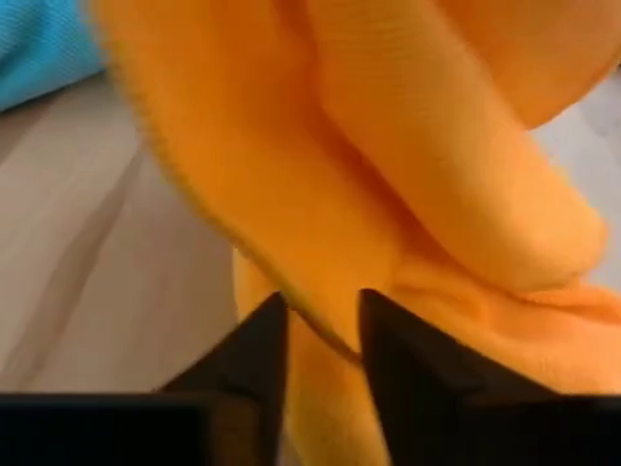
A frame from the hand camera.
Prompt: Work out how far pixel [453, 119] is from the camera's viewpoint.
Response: Approximately 0.103 m.

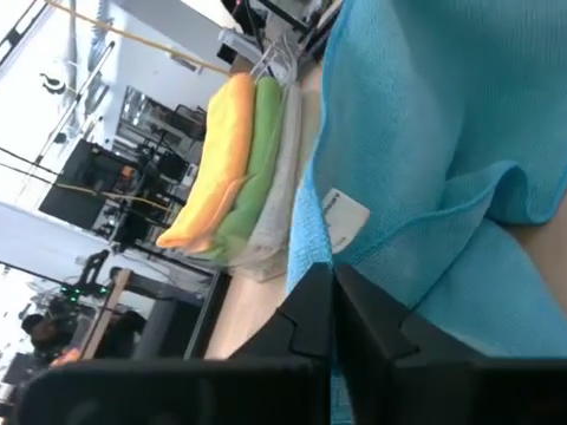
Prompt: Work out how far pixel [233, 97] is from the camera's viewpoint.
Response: Approximately 0.420 m.

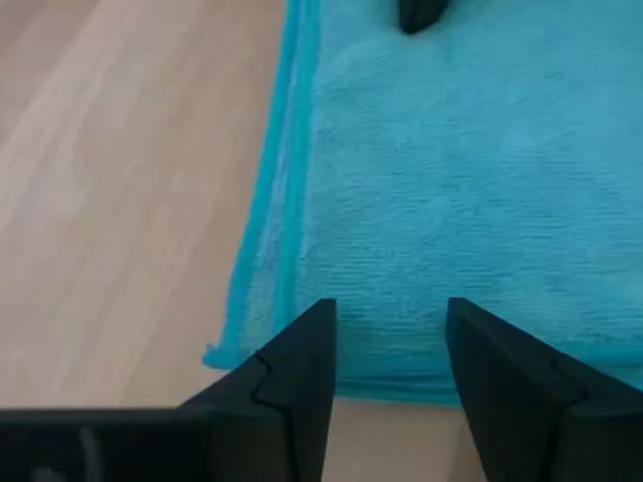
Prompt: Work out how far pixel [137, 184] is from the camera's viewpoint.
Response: Approximately 0.154 m.

